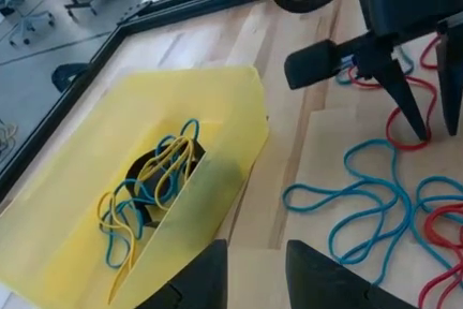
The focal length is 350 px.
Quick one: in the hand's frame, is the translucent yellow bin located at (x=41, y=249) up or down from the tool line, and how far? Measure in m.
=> Down 0.118 m
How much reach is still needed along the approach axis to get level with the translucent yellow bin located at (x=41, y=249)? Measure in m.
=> About 0.215 m
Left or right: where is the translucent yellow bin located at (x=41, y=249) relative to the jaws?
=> Left
